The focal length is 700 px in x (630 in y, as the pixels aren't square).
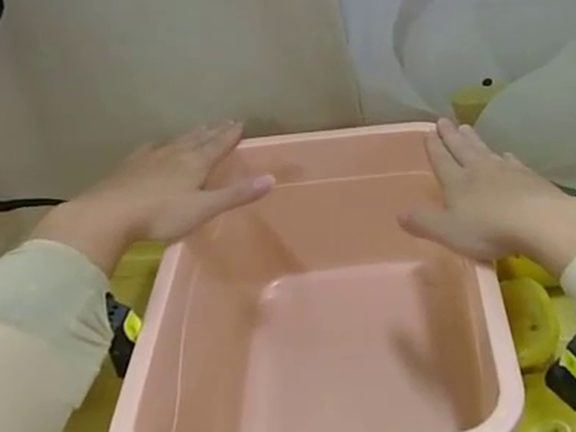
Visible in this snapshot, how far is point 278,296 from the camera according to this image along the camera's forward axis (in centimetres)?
68.1

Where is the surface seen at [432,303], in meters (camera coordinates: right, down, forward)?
(0.131, 0.087, 0.636)

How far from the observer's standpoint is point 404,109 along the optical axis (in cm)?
65.8

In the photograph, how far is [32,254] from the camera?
444 millimetres

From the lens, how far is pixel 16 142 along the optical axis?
73.4 centimetres

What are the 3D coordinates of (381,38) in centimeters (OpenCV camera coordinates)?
(8.3, -17.6, 60.4)

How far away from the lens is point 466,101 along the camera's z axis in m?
0.644

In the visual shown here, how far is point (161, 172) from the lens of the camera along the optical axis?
0.531 m

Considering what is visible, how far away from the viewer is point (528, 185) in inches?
17.29

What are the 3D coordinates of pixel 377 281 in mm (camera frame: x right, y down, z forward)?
(86, 68, 670)

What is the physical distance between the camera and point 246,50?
2.065ft

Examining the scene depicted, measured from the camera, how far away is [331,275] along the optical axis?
2.246ft
